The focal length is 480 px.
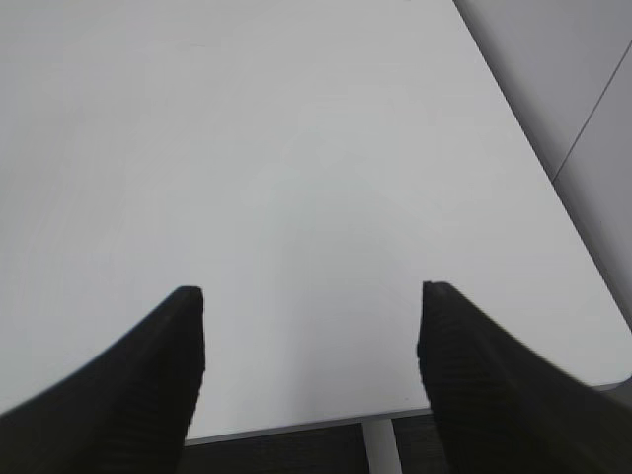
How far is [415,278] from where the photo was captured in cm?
37.8

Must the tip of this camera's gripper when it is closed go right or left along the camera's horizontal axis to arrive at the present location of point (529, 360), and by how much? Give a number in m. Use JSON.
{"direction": "right", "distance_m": 0.037}

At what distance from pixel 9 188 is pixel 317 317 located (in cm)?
30.9

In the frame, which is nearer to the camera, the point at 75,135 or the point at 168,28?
the point at 75,135

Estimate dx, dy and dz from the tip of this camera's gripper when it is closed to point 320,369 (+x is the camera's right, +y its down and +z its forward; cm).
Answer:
(0.3, 8.0, 21.9)

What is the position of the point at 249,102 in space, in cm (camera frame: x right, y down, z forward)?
(-7.1, -12.1, 50.2)

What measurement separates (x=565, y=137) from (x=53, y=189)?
0.47 meters

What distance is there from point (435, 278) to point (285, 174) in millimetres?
164

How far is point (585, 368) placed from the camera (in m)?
0.33

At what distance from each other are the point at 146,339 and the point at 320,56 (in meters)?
0.49

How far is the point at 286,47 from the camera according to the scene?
0.55m

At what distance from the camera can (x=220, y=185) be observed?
1.443 ft

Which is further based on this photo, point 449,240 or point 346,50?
point 346,50

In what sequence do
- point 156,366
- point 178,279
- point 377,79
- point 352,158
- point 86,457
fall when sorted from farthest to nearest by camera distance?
1. point 377,79
2. point 352,158
3. point 178,279
4. point 156,366
5. point 86,457

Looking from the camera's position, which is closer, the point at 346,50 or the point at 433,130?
the point at 433,130

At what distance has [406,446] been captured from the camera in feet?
2.99

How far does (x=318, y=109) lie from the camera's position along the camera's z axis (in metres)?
0.49

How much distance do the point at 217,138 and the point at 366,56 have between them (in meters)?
0.19

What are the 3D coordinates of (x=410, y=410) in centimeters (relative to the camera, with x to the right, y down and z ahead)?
(6.1, 12.7, 32.5)

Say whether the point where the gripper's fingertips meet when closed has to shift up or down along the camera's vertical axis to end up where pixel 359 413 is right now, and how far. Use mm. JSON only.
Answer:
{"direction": "down", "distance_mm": 104}

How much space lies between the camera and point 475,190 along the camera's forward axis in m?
0.43

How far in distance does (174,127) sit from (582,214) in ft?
1.29

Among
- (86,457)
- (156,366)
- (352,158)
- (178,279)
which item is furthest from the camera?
(352,158)

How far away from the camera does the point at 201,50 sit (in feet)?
1.81

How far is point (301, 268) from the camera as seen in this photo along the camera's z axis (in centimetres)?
38.7

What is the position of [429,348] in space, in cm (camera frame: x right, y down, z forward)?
(2.6, 3.0, 11.2)

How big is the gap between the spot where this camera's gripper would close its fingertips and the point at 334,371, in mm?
233
